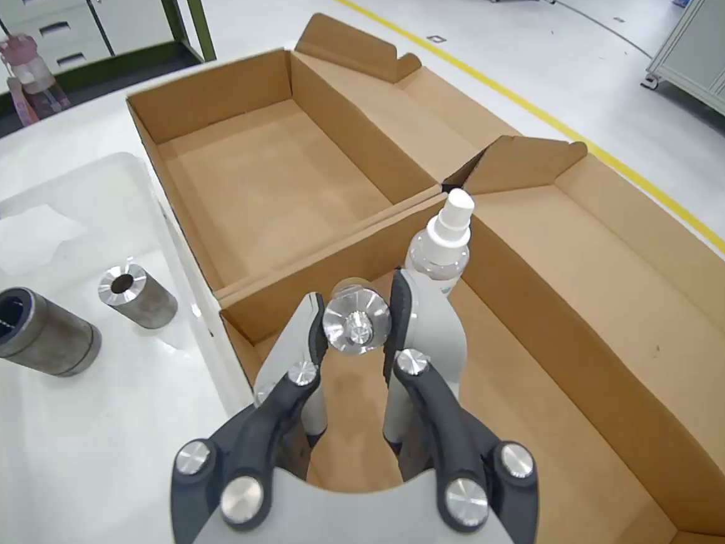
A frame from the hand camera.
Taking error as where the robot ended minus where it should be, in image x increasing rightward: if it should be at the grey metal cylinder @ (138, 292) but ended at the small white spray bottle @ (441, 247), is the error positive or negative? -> Positive.
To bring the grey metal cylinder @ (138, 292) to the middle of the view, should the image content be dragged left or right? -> Right.
